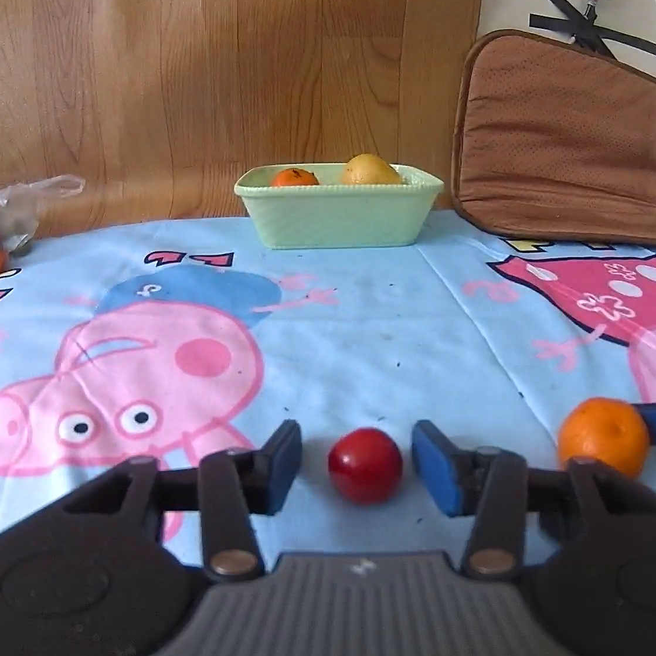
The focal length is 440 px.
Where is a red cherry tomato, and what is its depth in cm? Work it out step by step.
Location: (366, 462)
Edge pixels: (333, 483), (399, 450)
Span in the image = √((399 − 333)² + (483 − 450)²) = 74 px
True span ≈ 2.4 cm
Depth = focal length × true span ÷ span in the image = 440 × 2.4 ÷ 74 = 14.3 cm
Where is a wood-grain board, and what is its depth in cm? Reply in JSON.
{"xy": [151, 63], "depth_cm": 37.2}
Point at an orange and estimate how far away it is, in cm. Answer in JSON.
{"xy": [607, 430], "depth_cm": 13.6}
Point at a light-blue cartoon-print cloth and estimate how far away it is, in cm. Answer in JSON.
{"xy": [177, 340], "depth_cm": 22.6}
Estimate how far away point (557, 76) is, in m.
0.430
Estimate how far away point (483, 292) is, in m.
0.282
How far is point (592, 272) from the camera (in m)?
0.323
